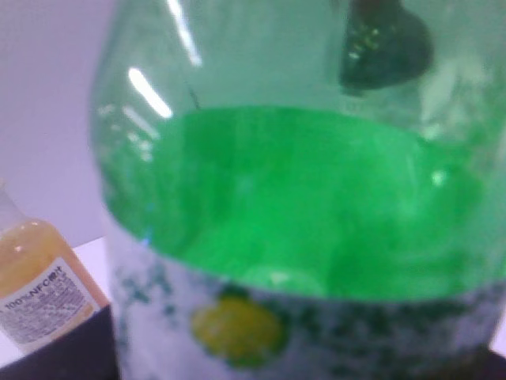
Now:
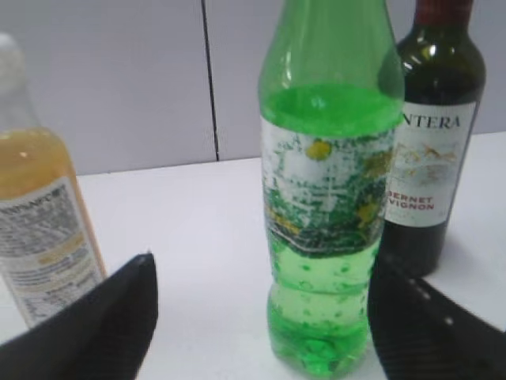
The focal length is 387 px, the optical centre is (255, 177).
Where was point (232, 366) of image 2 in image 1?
out of view
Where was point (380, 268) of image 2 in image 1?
on the gripper
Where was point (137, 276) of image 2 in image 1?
on the gripper
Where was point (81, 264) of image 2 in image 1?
hidden
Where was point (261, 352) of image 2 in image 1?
out of view
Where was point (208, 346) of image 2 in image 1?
out of view
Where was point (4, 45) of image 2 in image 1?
out of view
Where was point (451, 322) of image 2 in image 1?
on the gripper
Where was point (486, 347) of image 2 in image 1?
on the gripper
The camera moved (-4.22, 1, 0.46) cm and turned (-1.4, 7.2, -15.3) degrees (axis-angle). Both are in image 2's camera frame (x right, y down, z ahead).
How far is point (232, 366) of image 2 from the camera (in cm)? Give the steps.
In image 1: out of view, so can't triangulate
Estimated depth ≈ 21.2 cm
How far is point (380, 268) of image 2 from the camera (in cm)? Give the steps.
In image 1: it moves with the camera, so can't triangulate
Estimated depth ≈ 11.0 cm
